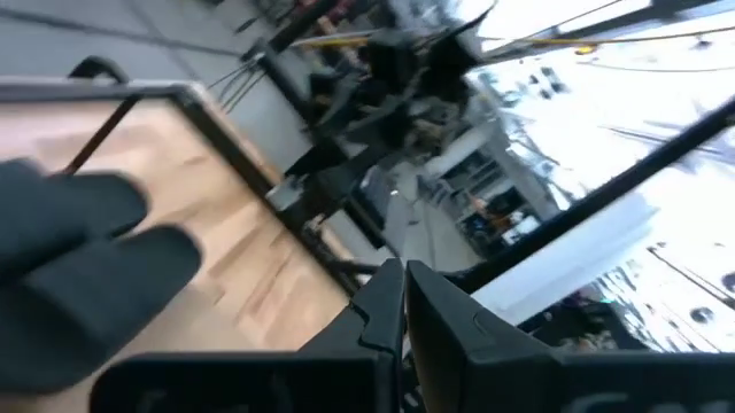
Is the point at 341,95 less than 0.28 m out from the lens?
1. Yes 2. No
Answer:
2.
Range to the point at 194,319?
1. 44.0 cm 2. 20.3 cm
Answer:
1.
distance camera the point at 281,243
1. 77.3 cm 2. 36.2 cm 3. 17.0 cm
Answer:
1.
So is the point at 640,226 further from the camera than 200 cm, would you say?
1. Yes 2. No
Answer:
1.
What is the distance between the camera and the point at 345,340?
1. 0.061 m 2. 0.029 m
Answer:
1.
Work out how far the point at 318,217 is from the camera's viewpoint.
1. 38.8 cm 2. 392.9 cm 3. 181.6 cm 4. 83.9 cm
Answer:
4.
